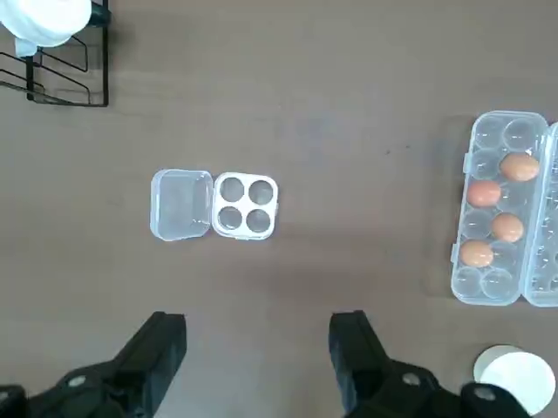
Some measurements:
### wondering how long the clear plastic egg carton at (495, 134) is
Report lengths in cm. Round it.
30 centimeters

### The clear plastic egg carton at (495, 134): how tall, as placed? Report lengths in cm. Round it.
3 centimeters

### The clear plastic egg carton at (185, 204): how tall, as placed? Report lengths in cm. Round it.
12 centimeters

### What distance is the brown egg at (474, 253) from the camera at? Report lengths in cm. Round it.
52 centimeters

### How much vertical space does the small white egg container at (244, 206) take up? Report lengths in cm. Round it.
3 centimeters

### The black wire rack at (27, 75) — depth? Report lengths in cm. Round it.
54 centimeters

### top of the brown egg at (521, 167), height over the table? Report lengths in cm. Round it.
5 centimeters

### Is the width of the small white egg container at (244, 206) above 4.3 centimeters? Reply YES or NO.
YES

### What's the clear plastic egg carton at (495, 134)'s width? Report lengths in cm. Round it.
12 centimeters

